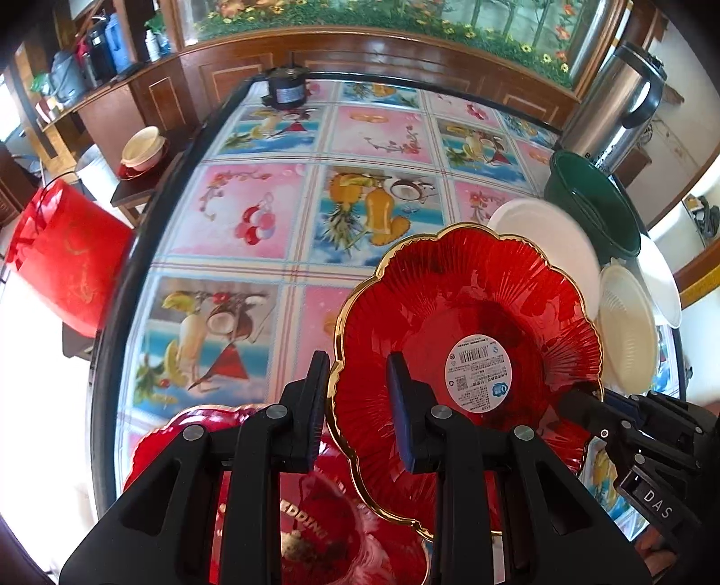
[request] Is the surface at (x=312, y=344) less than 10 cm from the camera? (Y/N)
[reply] N
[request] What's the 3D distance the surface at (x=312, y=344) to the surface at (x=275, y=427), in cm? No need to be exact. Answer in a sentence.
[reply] Going straight from the surface at (x=312, y=344) to the surface at (x=275, y=427) covers 13 cm.
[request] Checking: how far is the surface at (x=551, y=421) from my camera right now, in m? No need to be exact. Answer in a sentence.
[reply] Along the camera's viewing axis, the surface at (x=551, y=421) is 0.12 m out.
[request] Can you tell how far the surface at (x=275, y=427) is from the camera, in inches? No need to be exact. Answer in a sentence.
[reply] The estimated depth of the surface at (x=275, y=427) from the camera is 3 in.
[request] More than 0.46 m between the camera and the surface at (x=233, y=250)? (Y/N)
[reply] N
